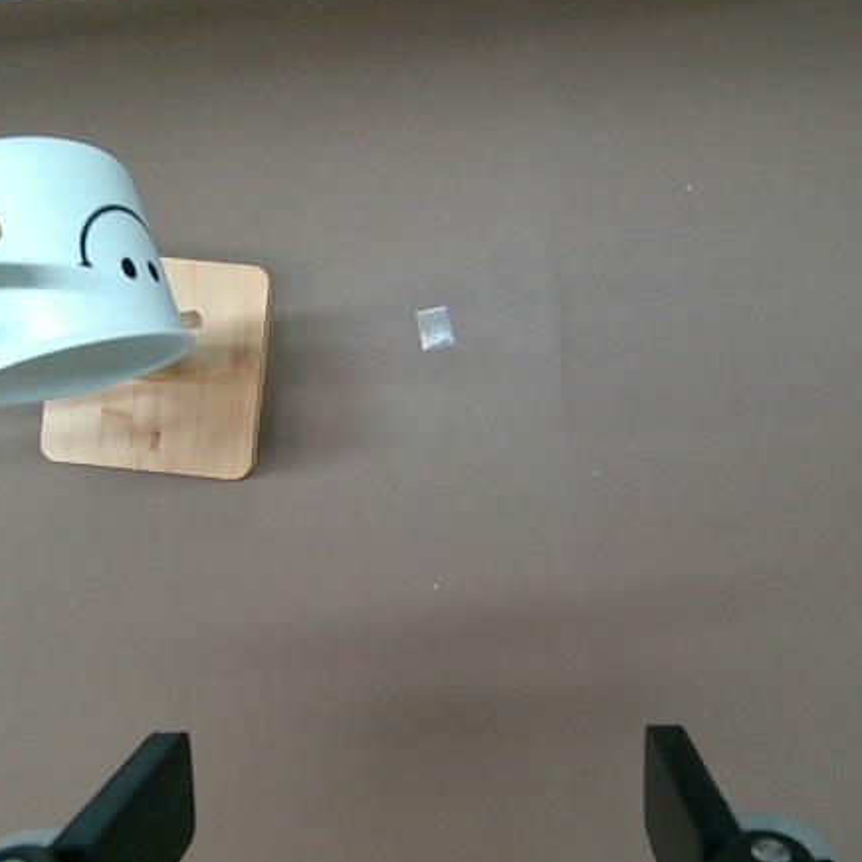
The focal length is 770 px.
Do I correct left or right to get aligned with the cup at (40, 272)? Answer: That's left.
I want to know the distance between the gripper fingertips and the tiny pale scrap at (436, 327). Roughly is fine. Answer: 44 cm, roughly.
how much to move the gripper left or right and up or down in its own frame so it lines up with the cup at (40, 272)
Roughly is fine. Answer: You'd move 16 cm left and 12 cm up.
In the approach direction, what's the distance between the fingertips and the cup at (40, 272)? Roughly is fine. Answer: About 14 cm.
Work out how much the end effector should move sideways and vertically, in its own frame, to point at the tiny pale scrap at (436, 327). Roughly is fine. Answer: Shift 2 cm left and 12 cm up.
